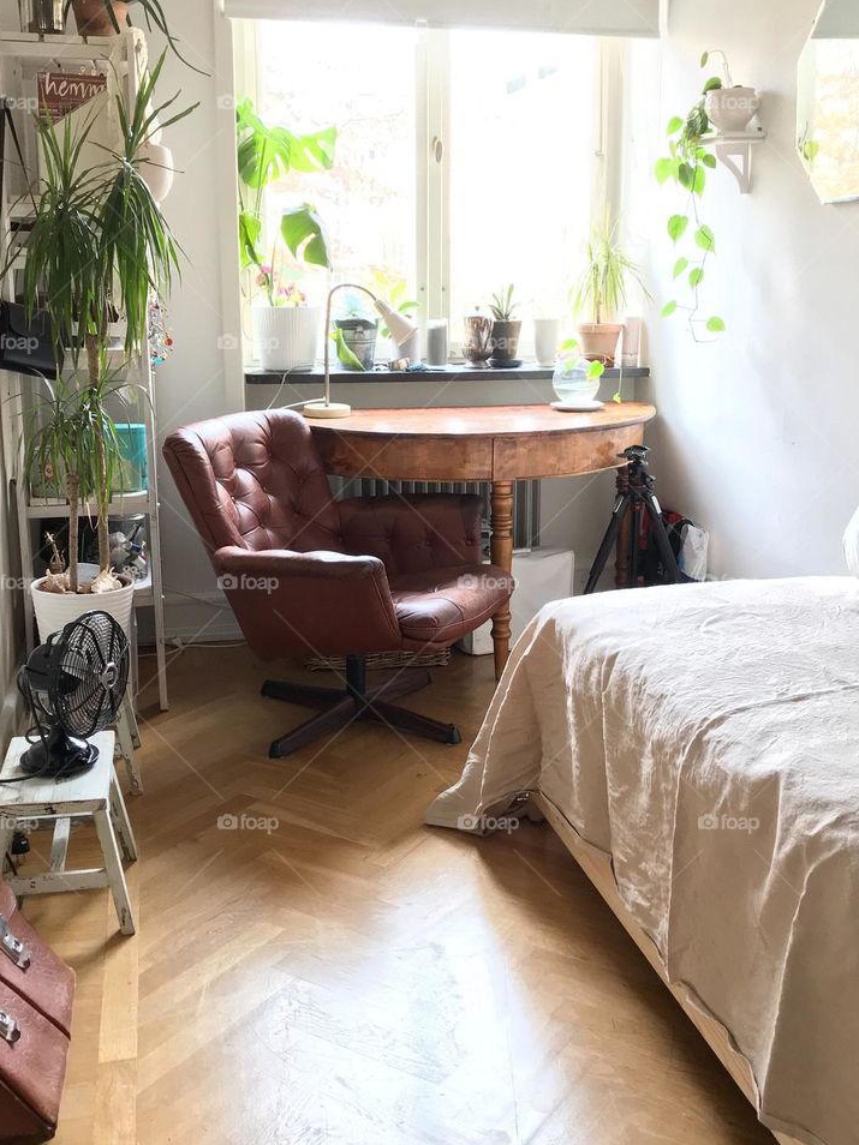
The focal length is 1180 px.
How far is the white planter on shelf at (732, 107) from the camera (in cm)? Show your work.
Edges: (704, 106), (759, 106)
Physical size ≈ 15.1 cm
Apparent size = 759 - 704 = 55 px
Distance = focal length × physical size / apparent size = 1180 × 15.1 / 55 = 324.0 cm
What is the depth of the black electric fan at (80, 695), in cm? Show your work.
Edges: (82, 614), (82, 774)
Physical size ≈ 32.5 cm
Apparent size = 774 - 614 = 160 px
Distance = focal length × physical size / apparent size = 1180 × 32.5 / 160 = 239.7 cm
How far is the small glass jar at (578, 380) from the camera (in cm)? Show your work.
Edges: (575, 350), (575, 410)
Physical size ≈ 19.1 cm
Apparent size = 410 - 350 = 60 px
Distance = focal length × physical size / apparent size = 1180 × 19.1 / 60 = 375.6 cm
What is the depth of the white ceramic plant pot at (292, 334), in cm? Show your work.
Edges: (287, 304), (287, 373)
Physical size ≈ 22.3 cm
Apparent size = 373 - 304 = 69 px
Distance = focal length × physical size / apparent size = 1180 × 22.3 / 69 = 381.4 cm
